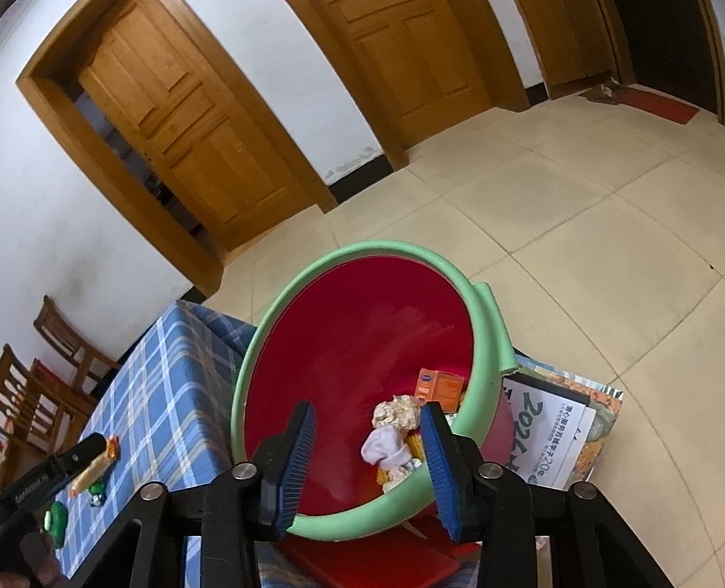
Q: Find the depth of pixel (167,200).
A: 1.976 m.
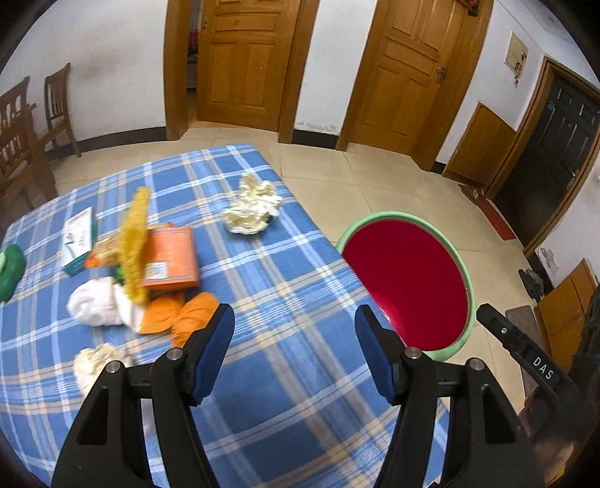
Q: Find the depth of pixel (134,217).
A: 0.126 m.
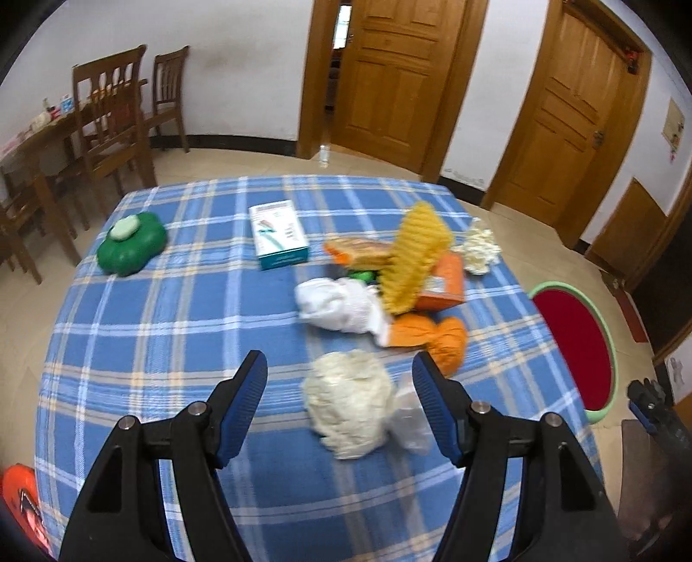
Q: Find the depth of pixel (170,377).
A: 0.167 m.
